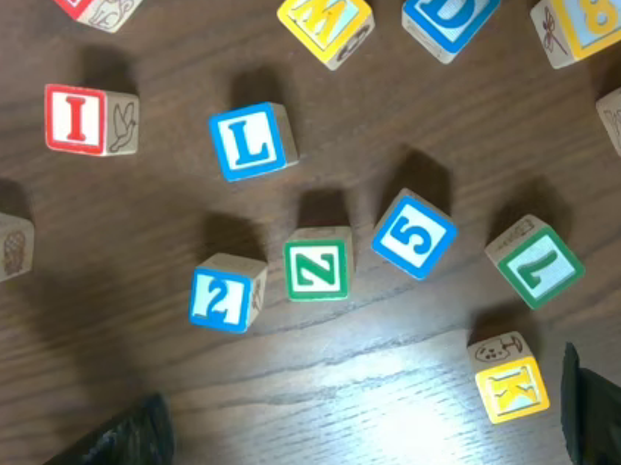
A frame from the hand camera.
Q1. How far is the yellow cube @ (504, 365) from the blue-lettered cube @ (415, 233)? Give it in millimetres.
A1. 78 millimetres

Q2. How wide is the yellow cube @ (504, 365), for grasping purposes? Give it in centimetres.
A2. 3.0 centimetres

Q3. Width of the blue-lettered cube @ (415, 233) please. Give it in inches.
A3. 1.3 inches

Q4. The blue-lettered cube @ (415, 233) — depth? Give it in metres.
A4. 0.219 metres

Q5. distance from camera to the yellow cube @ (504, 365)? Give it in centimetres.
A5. 23.0 centimetres

